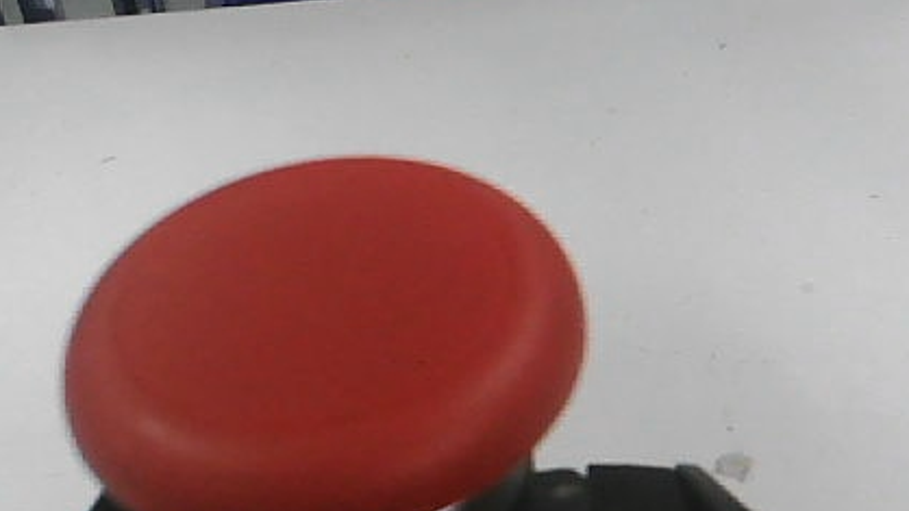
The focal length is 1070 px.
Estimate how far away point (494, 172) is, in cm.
21.1
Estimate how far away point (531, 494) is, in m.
0.097
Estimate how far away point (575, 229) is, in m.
0.196
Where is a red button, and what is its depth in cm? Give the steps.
Location: (333, 346)
Edge pixels: (75, 434), (570, 269)
Span in the image = sqrt((570 - 75)^2 + (434 - 269)^2) = 522 px
True span: about 3.8 cm
Depth = focal length * true span / span in the image = 1070 * 3.8 / 522 = 7.8 cm
